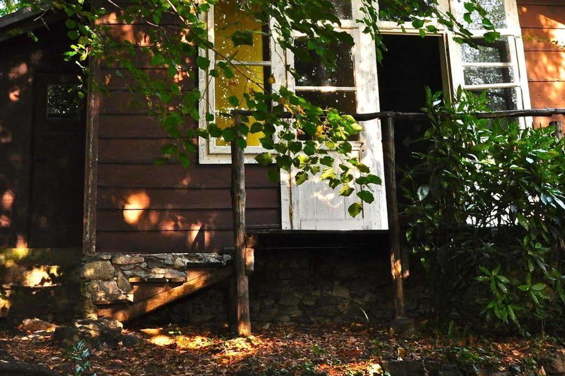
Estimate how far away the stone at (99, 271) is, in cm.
732.8
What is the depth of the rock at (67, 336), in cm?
651.2
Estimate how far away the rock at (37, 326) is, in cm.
726.2
